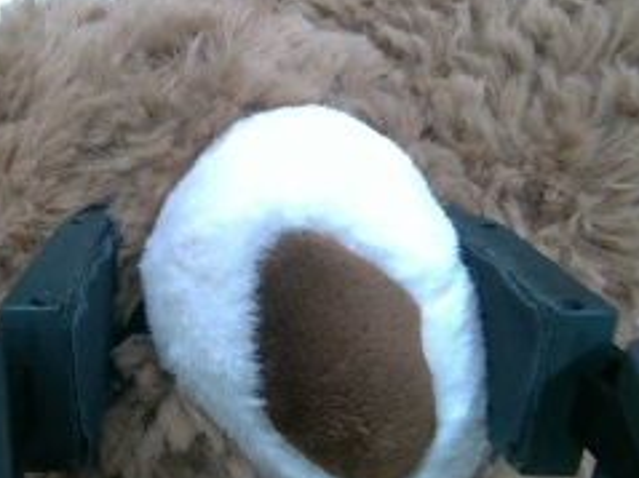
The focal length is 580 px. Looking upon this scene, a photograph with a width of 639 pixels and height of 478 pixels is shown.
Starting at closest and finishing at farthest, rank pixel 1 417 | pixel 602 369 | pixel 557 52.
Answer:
pixel 1 417
pixel 602 369
pixel 557 52

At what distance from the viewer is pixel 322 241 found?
9.1 cm

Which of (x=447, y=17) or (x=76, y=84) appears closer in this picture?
(x=76, y=84)

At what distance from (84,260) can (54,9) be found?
88 mm

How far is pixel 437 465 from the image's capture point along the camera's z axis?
8.9cm

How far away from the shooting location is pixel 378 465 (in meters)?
0.086

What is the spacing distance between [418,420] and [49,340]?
0.053m

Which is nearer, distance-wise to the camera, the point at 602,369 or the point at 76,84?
the point at 602,369

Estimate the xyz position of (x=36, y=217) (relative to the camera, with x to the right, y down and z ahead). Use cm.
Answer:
(-5.6, -0.4, 10.7)

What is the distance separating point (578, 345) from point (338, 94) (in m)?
0.085

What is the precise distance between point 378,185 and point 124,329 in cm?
4.9

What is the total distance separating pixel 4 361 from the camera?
6.3cm

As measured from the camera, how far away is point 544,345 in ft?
0.257

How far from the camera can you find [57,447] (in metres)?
0.073

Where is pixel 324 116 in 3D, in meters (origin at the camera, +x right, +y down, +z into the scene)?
(0.001, -0.022, 0.105)

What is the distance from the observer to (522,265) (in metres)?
0.090

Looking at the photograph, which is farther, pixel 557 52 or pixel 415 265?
pixel 557 52

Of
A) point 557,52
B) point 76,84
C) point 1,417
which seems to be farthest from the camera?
point 557,52

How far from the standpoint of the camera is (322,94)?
138mm

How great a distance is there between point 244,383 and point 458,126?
94 mm

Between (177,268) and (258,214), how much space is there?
15 mm

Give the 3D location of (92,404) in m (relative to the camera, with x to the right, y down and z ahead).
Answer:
(-0.033, 0.024, 0.080)

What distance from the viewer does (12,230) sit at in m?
0.105
